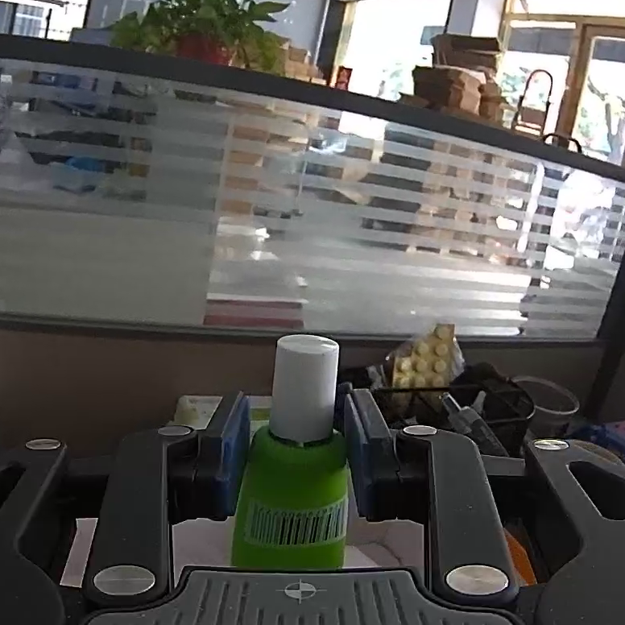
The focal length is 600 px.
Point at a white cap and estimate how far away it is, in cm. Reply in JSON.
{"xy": [303, 399], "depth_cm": 12.8}
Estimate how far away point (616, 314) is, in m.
0.700
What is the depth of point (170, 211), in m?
0.467
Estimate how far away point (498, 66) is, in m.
4.992
